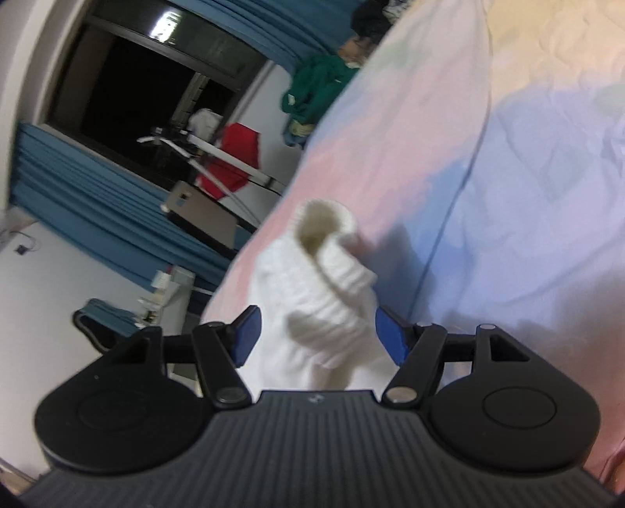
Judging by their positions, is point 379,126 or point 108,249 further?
point 108,249

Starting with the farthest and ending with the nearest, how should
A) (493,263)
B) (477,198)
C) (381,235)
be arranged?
(381,235), (477,198), (493,263)

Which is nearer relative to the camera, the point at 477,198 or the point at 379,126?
the point at 477,198

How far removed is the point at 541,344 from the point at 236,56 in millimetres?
2040

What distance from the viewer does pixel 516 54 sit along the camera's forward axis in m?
0.242

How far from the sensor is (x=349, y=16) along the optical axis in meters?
1.335

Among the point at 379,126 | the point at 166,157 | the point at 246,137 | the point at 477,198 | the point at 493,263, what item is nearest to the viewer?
the point at 493,263

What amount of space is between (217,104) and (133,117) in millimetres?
692

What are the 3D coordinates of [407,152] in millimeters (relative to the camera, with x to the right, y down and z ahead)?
(118, -123, 358)

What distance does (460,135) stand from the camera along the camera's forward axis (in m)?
0.285

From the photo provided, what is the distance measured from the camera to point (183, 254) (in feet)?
6.677

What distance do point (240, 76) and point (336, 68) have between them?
0.759 m

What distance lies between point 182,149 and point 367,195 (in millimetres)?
1118

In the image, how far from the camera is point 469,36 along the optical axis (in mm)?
329

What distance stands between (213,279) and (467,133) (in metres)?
2.166

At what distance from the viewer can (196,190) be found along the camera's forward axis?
137.6cm

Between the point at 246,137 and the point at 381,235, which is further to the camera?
the point at 246,137

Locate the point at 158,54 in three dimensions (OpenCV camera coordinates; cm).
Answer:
(-110.2, -132.3, 145.8)

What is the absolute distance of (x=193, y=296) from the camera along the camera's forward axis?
86.66 inches

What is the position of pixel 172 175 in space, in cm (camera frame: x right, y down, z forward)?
(-118.5, -56.8, 210.7)

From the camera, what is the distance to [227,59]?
1560mm

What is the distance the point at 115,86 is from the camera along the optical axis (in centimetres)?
151.7

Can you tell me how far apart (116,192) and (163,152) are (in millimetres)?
580
